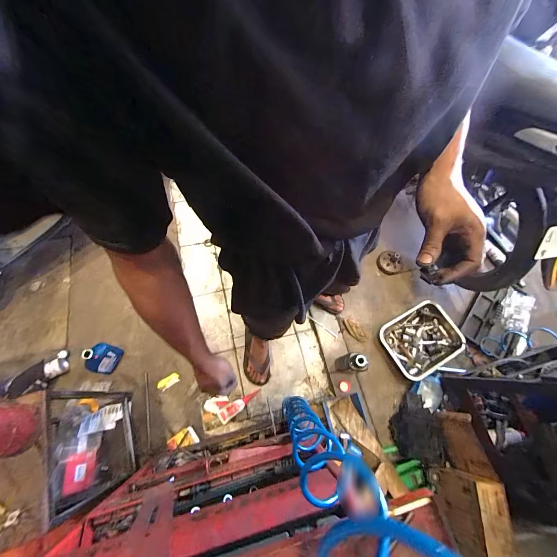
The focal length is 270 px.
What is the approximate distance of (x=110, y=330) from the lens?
123.5 cm

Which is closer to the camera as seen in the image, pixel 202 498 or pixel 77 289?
pixel 202 498

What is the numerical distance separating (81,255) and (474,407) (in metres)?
1.877

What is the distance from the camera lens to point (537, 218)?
888 millimetres

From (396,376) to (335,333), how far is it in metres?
0.313

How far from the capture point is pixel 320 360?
1239mm

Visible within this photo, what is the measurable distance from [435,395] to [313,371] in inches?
19.89

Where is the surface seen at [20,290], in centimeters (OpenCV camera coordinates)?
(-124.1, 6.0, 130.2)

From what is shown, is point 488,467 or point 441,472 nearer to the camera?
point 488,467

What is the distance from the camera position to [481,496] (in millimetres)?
808

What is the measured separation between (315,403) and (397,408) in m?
0.341

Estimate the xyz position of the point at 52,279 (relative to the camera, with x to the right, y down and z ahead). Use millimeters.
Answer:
(-1118, 3, 1341)

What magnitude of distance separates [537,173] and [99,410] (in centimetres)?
182.3

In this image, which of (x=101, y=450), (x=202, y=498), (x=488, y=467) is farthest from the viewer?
(x=101, y=450)

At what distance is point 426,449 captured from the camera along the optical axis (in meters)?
1.010

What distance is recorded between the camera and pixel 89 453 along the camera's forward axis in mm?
1059

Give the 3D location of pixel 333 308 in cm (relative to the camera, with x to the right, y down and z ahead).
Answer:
(26.8, 14.8, 131.3)

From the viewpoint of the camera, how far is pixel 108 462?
3.436 ft

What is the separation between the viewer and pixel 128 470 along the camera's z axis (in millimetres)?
1016

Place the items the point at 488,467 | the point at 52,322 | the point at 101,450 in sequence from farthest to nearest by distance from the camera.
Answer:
the point at 52,322, the point at 101,450, the point at 488,467

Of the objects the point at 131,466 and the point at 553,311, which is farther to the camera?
the point at 553,311

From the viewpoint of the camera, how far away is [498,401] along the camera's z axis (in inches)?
40.26

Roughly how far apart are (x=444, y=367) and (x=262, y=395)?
79.4cm
